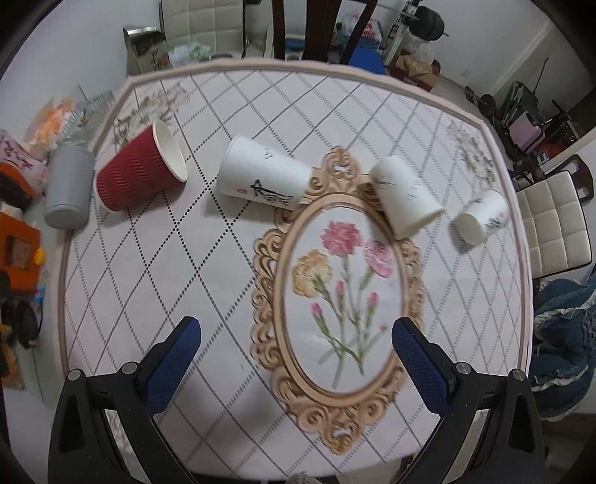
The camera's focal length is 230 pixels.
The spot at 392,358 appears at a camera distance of 246 mm.
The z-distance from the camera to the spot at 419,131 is 336 mm.
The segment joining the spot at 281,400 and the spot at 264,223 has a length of 207 mm.
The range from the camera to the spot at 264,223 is 265 mm.
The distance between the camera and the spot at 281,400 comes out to 222 mm.
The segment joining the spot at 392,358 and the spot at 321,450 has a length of 152 mm.
